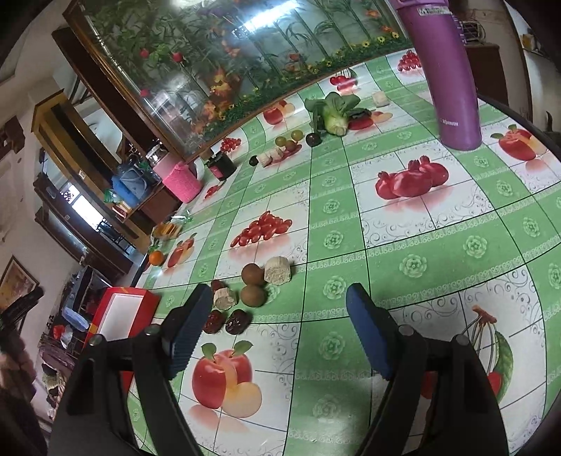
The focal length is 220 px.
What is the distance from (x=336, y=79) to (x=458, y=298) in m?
0.521

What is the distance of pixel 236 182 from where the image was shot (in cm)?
45.9

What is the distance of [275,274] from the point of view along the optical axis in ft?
0.647

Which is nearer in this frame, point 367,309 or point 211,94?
point 367,309

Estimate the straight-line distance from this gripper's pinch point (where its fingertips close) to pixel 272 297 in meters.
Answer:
0.076

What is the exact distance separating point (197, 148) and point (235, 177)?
113.5 cm

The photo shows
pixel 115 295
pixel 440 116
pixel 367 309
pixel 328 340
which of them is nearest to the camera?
pixel 367 309

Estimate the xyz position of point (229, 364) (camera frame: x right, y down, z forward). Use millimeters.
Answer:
(-45, 123, 168)

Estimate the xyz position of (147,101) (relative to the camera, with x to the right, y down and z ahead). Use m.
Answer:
(-0.937, -0.933, 1.127)

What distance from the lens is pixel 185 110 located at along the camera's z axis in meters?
1.203

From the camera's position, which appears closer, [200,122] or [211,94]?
[211,94]

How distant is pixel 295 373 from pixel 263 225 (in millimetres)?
190

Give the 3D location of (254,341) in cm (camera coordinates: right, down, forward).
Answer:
(-2.1, 9.8, 17.4)

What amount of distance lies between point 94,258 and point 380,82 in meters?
4.395

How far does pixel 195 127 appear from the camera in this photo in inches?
50.97

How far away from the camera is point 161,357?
0.061 m

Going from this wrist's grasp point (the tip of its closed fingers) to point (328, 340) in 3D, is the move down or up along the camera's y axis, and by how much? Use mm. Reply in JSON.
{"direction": "down", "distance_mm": 44}

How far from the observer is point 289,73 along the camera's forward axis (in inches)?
40.18

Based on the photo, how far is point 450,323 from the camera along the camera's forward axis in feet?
0.318

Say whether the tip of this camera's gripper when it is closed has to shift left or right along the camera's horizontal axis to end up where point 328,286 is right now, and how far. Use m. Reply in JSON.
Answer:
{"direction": "right", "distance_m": 0.041}

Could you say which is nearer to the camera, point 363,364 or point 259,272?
point 363,364

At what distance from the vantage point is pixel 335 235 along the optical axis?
207 mm

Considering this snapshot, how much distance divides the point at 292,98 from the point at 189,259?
45.4 centimetres

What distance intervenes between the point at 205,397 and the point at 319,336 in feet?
0.424

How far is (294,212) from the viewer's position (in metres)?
0.266

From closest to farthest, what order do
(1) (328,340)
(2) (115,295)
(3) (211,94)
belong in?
(1) (328,340), (2) (115,295), (3) (211,94)

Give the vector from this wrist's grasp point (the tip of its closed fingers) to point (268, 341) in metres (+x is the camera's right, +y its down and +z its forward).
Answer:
(-0.010, 0.058, 0.038)
